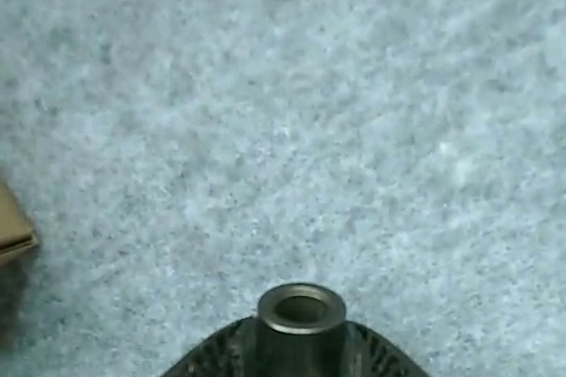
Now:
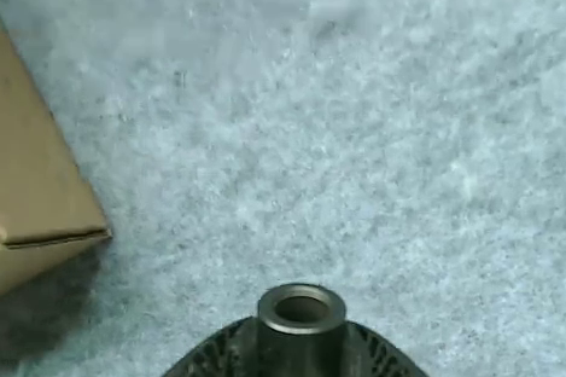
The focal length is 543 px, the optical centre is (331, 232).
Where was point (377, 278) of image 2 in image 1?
[355, 280]
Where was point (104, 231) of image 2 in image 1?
[29, 239]
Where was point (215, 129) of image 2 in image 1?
[154, 115]
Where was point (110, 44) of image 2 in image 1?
[18, 12]
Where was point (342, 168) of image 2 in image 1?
[309, 154]
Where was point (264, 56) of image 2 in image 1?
[208, 20]
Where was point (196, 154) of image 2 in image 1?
[133, 146]
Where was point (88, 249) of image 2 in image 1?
[12, 261]
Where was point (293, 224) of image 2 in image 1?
[255, 222]
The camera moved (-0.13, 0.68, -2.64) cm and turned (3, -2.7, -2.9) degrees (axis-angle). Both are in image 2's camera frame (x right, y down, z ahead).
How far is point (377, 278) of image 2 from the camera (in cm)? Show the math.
Match in image 1: (355, 280)
Lens distortion: small
Corrected for the turn = (355, 280) rotated by (-3, 2.7, 2.9) degrees = (378, 311)
Disparity in y = 311 - 278 = 33 px
Pixels from centre = 311 - 232 = 79 px
Depth = (focal length · move down - pixels from centre · move ahead) / disparity = (543 · 0.68 - 79 · (-2.64)) / 33 = (369.24 - (-208.56)) / 33 = 577.8 / 33 = 17.5 cm
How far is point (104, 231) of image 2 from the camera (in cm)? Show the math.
Match in image 1: (29, 239)
Lens distortion: small
Corrected for the turn = (29, 239) rotated by (-3, 2.7, 2.9) degrees = (61, 253)
Disparity in x = 61 - 104 = -43 px
Pixels from centre = 61 - 331 = -270 px
Depth = (focal length · move right - pixels from centre · move ahead) / disparity = (543 · (-0.13) - (-270) · (-2.64)) / (-43) = (-70.59 - 712.8) / (-43) = -783.39 / (-43) = 18.2 cm
